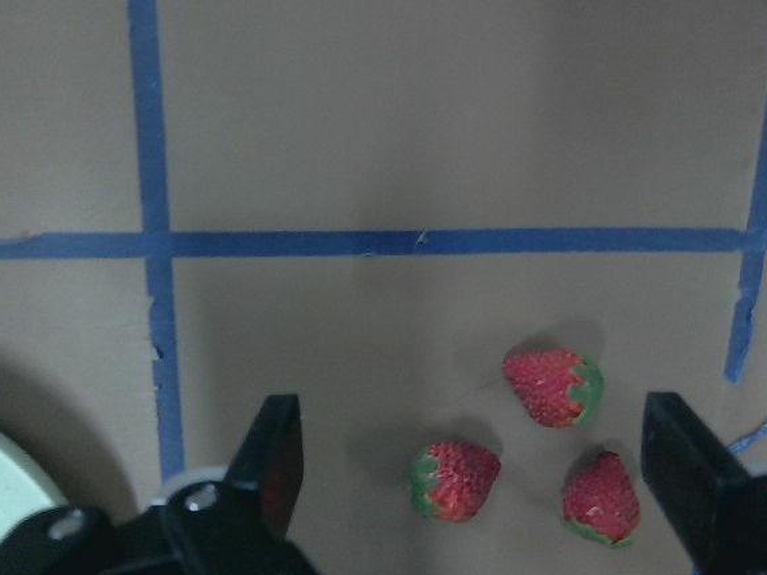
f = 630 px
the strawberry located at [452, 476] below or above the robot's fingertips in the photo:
below
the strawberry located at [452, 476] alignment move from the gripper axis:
0.003 m to the left, then 0.059 m down
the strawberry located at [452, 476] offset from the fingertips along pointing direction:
0.073 m
